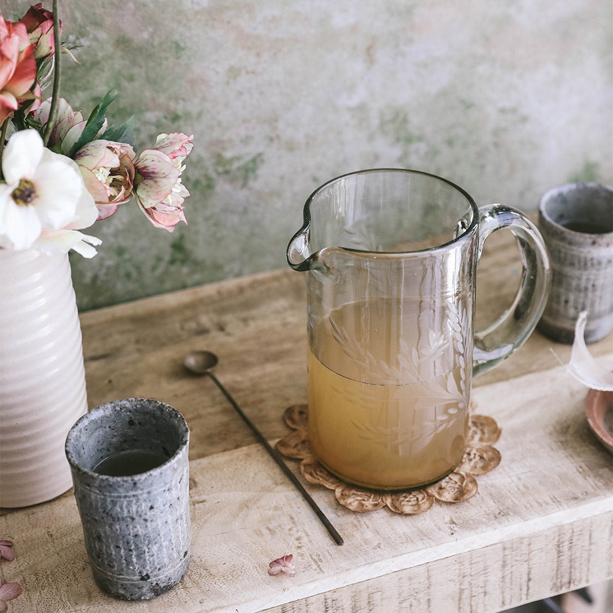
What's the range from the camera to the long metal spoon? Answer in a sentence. The long metal spoon appears at a camera distance of 0.827 meters.
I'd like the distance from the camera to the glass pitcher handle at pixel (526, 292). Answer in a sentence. From where the picture was taken, the glass pitcher handle at pixel (526, 292) is about 0.739 meters away.
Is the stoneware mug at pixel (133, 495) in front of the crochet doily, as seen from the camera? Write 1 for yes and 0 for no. 1
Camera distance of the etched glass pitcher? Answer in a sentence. The photo places the etched glass pitcher at a depth of 0.674 meters.
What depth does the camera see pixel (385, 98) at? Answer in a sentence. From the look of it, pixel (385, 98) is 0.908 meters from the camera.
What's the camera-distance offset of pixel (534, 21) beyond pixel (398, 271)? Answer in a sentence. The additional distance from the camera to pixel (534, 21), beyond pixel (398, 271), is 0.270 meters.
